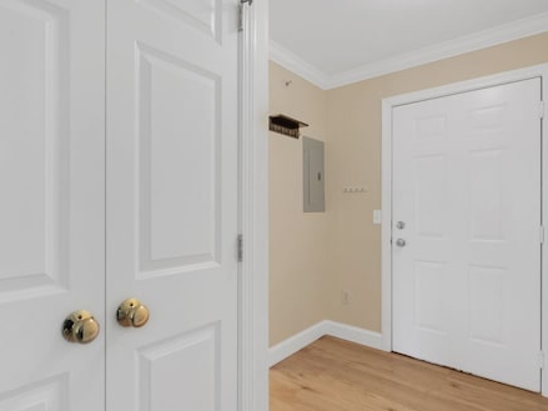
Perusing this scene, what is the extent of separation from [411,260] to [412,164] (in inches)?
29.7

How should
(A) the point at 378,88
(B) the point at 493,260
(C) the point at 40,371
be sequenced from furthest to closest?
(A) the point at 378,88 → (B) the point at 493,260 → (C) the point at 40,371

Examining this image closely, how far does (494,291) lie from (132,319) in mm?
2501

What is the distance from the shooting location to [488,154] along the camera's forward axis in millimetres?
2529

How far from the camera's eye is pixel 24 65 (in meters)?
0.67

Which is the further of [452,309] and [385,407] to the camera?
[452,309]

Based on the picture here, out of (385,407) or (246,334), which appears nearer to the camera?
(246,334)

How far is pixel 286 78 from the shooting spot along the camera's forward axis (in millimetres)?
2790

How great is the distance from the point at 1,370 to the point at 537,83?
3029 mm

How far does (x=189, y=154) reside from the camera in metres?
1.01

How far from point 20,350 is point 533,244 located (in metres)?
2.76

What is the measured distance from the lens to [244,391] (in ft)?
3.79

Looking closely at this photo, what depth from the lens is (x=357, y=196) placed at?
3094 millimetres

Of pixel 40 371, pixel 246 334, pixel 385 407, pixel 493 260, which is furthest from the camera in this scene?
pixel 493 260

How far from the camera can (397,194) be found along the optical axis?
289 centimetres

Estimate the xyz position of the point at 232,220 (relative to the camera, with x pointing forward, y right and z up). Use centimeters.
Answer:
(115, -14, -5)

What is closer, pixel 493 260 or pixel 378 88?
pixel 493 260

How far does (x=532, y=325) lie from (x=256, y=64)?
2.40 meters

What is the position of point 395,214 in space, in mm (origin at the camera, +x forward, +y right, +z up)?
(2899, 962, -78)

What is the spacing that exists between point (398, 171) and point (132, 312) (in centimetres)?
252

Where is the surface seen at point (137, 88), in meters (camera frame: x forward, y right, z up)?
(0.88, -0.36, 0.30)

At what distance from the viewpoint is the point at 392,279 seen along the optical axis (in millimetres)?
2900

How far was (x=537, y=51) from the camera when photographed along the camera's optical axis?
240 centimetres
